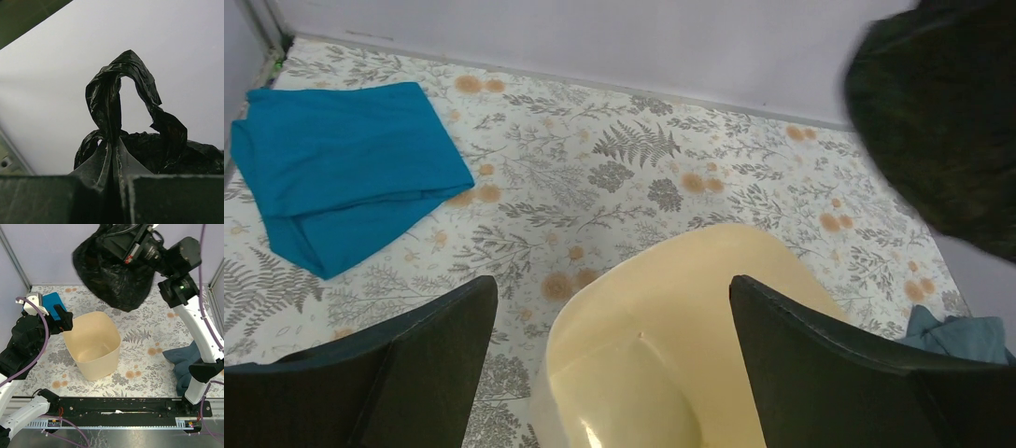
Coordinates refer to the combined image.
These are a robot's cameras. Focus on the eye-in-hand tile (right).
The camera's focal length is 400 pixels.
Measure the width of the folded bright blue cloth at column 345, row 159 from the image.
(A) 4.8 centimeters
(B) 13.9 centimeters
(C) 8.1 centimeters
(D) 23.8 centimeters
D
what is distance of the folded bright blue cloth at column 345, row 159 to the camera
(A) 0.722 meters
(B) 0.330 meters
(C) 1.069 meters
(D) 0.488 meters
D
